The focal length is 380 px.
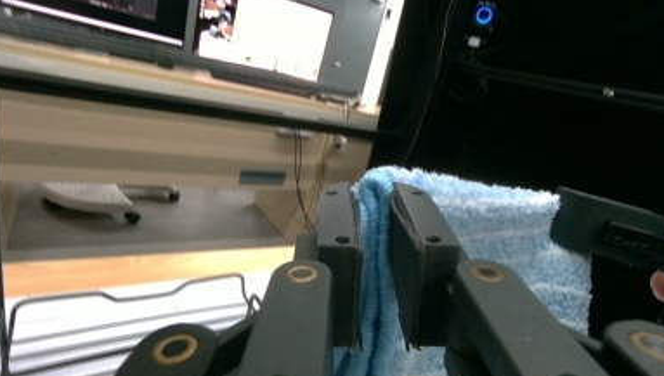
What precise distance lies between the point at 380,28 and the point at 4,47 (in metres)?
4.89

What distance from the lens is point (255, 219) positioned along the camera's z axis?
2124 millimetres

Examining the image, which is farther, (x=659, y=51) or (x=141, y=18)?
(x=141, y=18)

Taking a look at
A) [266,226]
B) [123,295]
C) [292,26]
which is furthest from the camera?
[266,226]

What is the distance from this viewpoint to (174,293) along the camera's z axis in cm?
42.9

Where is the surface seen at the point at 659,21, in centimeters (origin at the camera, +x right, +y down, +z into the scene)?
(88.0, -44.6, 101.2)

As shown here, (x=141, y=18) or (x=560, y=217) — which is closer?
(x=560, y=217)

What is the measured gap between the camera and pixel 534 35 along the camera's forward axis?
1.27m

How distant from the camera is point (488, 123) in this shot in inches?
56.21

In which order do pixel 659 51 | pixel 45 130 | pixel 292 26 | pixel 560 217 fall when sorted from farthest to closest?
pixel 292 26
pixel 45 130
pixel 659 51
pixel 560 217

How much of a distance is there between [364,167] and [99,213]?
1.27 metres

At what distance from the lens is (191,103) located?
3.478 feet

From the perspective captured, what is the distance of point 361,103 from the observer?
1.97 metres

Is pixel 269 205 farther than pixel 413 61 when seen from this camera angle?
Yes

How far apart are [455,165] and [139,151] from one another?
1.21 meters

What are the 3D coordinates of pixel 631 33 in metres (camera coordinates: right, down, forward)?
(0.844, -0.434, 1.058)

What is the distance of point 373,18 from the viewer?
515.6 centimetres

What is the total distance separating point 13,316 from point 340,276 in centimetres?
40.3

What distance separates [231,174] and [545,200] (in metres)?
1.51

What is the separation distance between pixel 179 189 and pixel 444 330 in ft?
7.64

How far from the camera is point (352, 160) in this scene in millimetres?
1819

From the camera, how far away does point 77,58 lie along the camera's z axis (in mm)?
1141

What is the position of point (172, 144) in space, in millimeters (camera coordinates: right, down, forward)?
(-598, -162, 1411)
